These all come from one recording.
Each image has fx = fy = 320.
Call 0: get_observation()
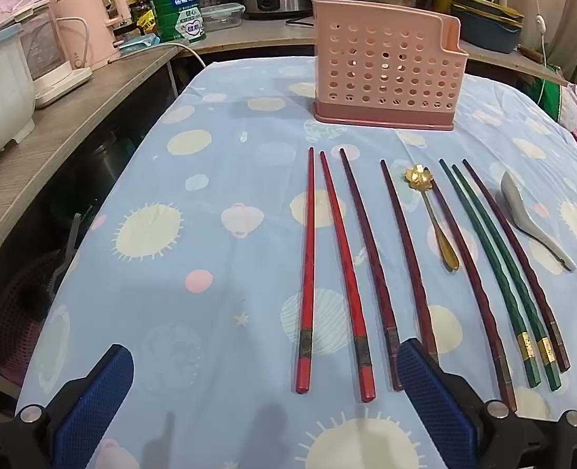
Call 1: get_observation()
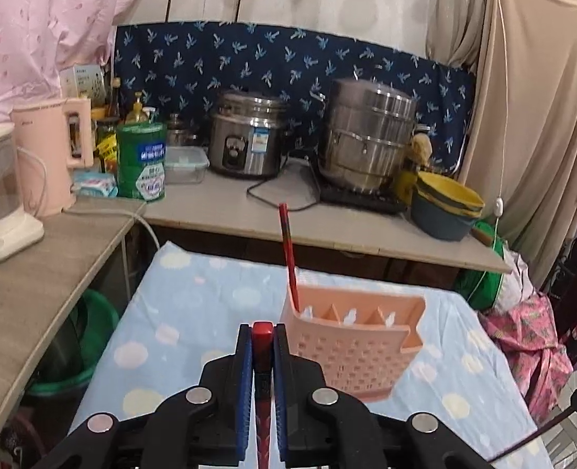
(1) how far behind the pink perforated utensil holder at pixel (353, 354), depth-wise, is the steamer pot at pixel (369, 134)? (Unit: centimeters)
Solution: ~50.9 centimetres
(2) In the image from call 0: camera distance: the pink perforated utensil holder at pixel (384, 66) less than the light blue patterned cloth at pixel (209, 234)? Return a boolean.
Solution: false
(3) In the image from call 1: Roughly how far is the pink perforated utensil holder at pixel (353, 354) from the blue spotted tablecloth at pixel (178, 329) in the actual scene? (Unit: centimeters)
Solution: ~25.4 centimetres
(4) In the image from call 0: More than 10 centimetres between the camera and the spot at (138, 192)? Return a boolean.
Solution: true
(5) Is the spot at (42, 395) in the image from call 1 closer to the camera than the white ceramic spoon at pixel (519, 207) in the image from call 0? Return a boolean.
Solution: false
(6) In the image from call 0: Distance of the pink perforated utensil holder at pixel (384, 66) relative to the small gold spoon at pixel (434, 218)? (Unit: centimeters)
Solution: ~18.2 centimetres
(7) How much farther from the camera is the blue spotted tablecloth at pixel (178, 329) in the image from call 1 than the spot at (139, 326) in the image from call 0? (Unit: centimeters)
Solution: 23.9 centimetres
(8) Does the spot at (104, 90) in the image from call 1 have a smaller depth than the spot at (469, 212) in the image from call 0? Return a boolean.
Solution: false
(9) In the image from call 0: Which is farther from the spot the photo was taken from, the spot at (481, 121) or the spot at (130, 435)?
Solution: the spot at (481, 121)
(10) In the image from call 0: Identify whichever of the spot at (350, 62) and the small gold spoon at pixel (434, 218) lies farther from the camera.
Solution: the spot at (350, 62)
